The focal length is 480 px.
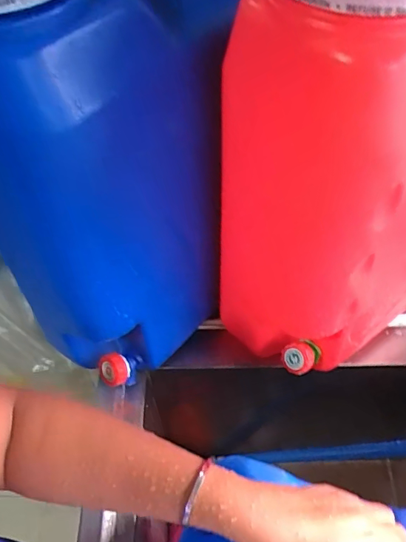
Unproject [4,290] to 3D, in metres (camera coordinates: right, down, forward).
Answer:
(-0.321, 0.039, 0.790)

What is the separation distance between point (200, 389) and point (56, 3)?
0.815 m

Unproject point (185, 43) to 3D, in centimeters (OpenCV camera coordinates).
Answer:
(-1.1, -16.1, 38.7)

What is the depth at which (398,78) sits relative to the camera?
32.6cm

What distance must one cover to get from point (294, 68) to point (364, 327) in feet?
0.988

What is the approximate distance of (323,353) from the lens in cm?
54.8

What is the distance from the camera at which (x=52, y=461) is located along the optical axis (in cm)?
33.1

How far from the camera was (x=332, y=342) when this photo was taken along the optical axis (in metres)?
0.525

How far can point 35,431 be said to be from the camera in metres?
0.340

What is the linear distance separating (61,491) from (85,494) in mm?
19

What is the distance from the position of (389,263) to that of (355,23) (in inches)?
8.41

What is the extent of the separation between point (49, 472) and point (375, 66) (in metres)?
0.351

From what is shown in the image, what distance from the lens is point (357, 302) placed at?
466 mm

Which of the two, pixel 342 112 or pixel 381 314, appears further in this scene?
pixel 381 314

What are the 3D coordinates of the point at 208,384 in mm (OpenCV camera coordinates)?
(11, 251, 1008)

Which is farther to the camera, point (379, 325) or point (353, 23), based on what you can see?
point (379, 325)

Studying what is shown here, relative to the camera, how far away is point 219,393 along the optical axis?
3.343ft

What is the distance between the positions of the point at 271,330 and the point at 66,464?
0.276 m

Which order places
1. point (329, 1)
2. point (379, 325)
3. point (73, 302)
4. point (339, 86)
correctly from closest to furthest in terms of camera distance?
point (329, 1)
point (339, 86)
point (73, 302)
point (379, 325)

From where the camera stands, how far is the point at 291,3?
12.73 inches

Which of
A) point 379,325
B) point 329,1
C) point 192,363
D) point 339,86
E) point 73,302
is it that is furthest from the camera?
point 192,363

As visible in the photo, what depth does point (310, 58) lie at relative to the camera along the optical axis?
0.336 metres
